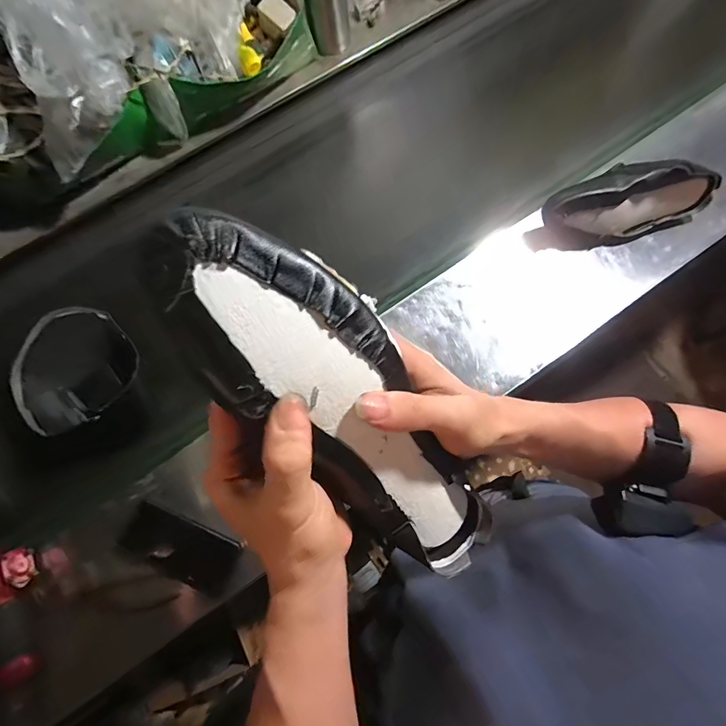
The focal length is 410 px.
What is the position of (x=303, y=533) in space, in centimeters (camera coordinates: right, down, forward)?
(-3.0, 9.0, 20.9)

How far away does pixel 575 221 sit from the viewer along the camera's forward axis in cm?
65.9

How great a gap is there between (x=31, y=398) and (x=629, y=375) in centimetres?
159.7

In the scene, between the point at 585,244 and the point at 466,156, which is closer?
the point at 585,244

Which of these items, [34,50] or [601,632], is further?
[34,50]

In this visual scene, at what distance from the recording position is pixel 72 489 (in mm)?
608

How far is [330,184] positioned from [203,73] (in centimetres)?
36.6

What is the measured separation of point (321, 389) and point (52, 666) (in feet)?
2.309

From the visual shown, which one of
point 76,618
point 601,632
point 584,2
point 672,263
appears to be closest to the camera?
point 601,632

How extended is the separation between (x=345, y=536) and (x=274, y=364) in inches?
5.04

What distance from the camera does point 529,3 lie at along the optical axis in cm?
104.4

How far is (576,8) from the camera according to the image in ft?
3.457

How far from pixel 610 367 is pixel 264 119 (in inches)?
51.00

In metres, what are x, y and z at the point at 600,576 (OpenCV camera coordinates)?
(0.159, 0.143, 0.252)

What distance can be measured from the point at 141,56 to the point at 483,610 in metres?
0.900

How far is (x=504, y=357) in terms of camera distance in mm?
657

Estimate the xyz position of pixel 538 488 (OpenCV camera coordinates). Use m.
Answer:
(0.229, 0.164, 0.504)

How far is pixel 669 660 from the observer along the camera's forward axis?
0.598 ft

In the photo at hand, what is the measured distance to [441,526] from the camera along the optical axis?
280 millimetres

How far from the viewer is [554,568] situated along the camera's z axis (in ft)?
0.931

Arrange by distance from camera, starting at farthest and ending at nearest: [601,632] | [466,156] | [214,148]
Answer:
1. [466,156]
2. [214,148]
3. [601,632]

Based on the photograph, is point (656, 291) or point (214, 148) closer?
point (214, 148)

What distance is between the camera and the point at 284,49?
747 millimetres
